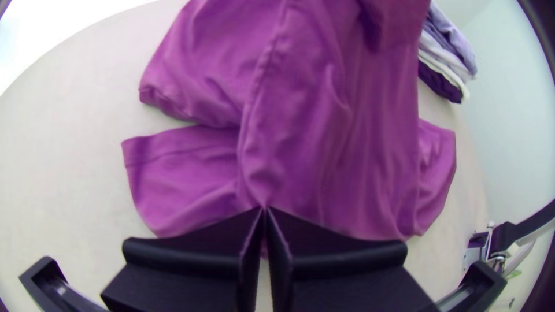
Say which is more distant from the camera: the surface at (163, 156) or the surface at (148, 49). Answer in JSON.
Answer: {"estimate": "surface at (148, 49)"}
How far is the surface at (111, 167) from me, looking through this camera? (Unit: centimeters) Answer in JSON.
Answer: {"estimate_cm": 14.0}
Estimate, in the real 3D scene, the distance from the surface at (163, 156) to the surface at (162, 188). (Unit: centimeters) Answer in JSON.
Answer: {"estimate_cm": 2.8}
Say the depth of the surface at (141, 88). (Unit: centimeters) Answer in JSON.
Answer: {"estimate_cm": 15.6}
